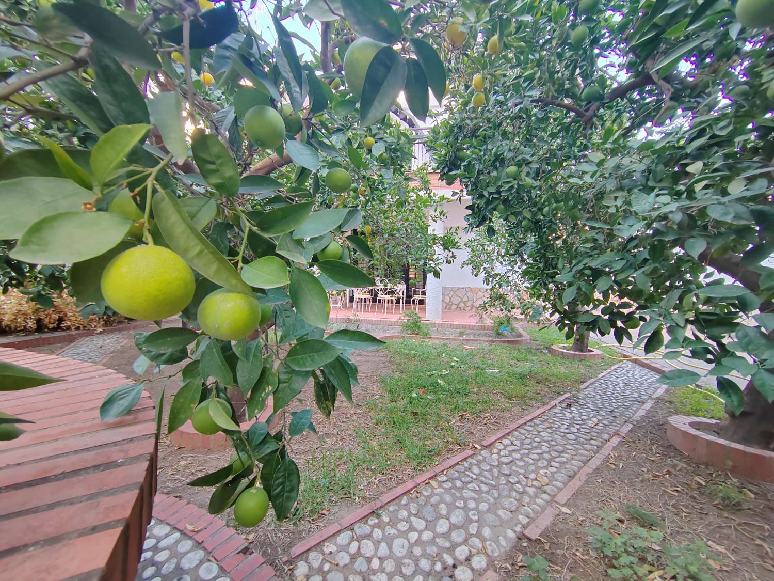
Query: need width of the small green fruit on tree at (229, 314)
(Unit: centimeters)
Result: The small green fruit on tree at (229, 314): about 5.7 cm.
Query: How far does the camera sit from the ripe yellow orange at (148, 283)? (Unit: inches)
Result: 11.9 in.
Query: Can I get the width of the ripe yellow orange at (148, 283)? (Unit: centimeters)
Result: roughly 7.4 cm
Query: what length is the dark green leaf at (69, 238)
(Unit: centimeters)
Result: Roughly 8.8 cm.
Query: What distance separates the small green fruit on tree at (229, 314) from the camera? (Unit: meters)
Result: I'd say 0.349 m.
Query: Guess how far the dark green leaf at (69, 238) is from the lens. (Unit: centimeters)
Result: Somewhere near 27.7 cm.
